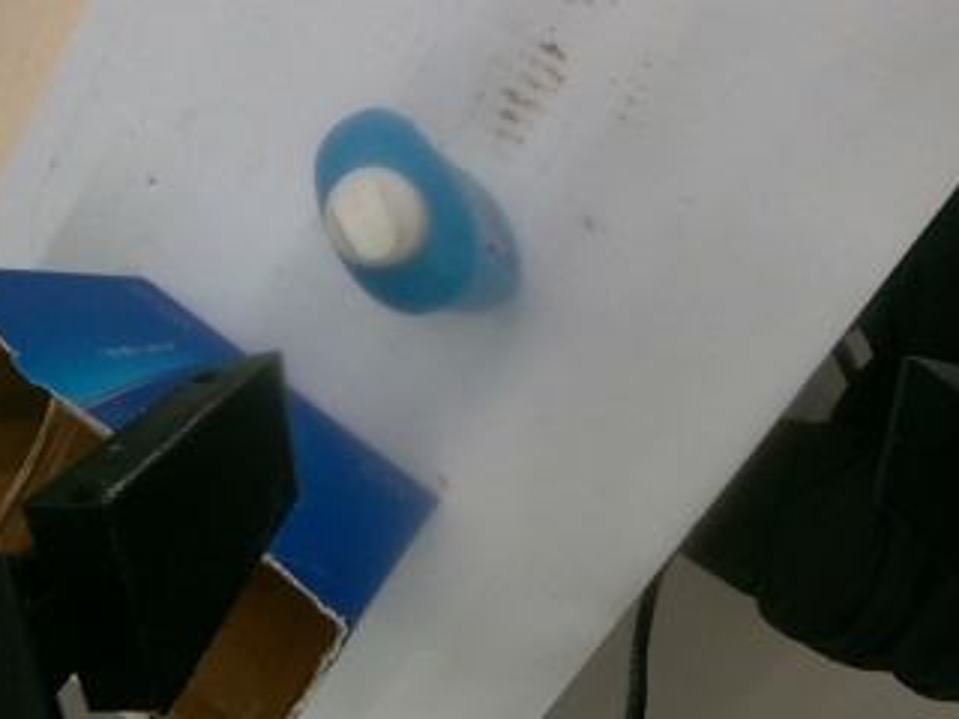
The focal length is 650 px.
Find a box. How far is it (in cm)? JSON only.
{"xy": [34, 355], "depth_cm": 27.8}
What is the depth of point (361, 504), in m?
0.349
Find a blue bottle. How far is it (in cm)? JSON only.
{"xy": [412, 217], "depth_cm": 21.4}
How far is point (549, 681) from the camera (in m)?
0.425
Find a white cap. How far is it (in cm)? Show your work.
Pixel: (373, 208)
Opposite edges: (325, 217), (427, 217)
Apparent size = 427 - 325 = 102 px
True size ~ 3.4 cm
Depth = focal length * true size / apparent size = 650 * 3.4 / 102 = 21.7 cm
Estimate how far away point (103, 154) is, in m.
0.422
